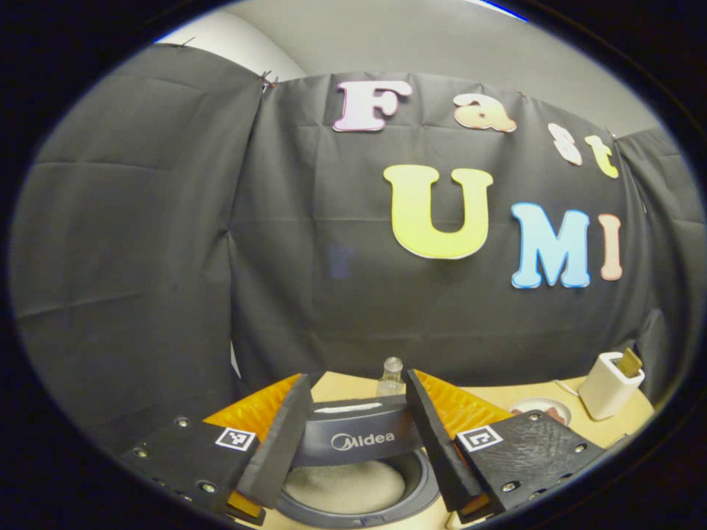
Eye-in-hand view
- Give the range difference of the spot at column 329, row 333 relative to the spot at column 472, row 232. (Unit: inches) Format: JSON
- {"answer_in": 4.3}
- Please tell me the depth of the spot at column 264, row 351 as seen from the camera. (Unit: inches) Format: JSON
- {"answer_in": 31.5}
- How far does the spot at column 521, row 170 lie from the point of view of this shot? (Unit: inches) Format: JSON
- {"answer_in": 23.9}
